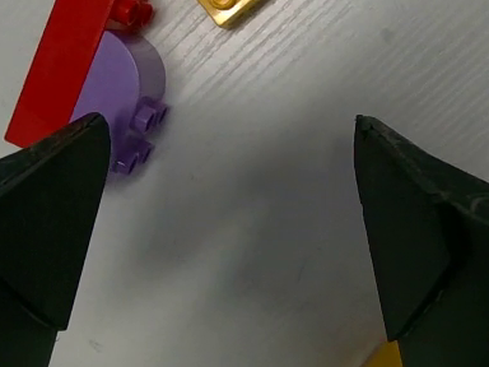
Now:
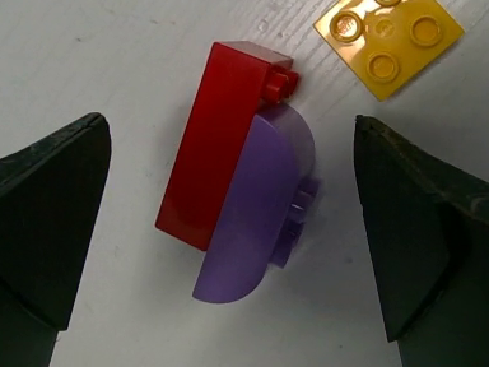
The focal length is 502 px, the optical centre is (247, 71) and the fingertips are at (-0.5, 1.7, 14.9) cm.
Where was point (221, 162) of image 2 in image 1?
[71, 75]
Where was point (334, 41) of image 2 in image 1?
out of view
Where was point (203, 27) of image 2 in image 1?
out of view
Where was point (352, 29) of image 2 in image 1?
out of view
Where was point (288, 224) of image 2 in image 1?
[133, 139]
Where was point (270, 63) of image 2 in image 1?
out of view
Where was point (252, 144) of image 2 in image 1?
[102, 60]
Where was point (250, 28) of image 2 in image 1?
out of view
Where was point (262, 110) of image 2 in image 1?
[115, 32]
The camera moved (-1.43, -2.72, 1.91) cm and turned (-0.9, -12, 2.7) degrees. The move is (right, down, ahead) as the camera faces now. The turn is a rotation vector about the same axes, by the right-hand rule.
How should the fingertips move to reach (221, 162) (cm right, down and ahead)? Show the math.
Match in image 1: (71, 75)
Lens distortion: small
With the camera's turn undone = (71, 75) rotated by (0.9, 12, -2.7) degrees = (183, 73)
Disparity in y = 73 - 162 = -89 px
Pixels from centre = 73 - 71 = 2 px
Depth = (focal length * move down - pixels from centre * move ahead) / disparity = (502 * (-2.72) - 2 * 1.91) / (-89) = (-1365.44 - 3.82) / (-89) = -1369.26 / (-89) = 15.4 cm
Right of the camera = (x - centre x) * depth / focal length = (221 - 247) * 15.4 / 502 = -0.8 cm
Down from the camera = (y - centre y) * depth / focal length = (162 - 71) * 15.4 / 502 = 2.8 cm
Offset = (right, down, depth) - fingertips = (-0.8, 2.8, 15.4) - (-0.5, 1.7, 14.9) = (-0.3, 1.1, 0.5) cm
Between the fingers? maybe
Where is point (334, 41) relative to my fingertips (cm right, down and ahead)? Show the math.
Match in image 1: out of view, so can't triangulate
Depth ~ 15.1 cm
Right of the camera = (x - centre x) * depth / focal length = (334 - 247) * 15.1 / 502 = 2.6 cm
Down from the camera = (y - centre y) * depth / focal length = (41 - 71) * 15.1 / 502 = -0.9 cm
Offset = (right, down, depth) - fingertips = (2.6, -0.9, 15.1) - (-0.5, 1.7, 14.9) = (3.1, -2.6, 0.2) cm
Between the fingers? no
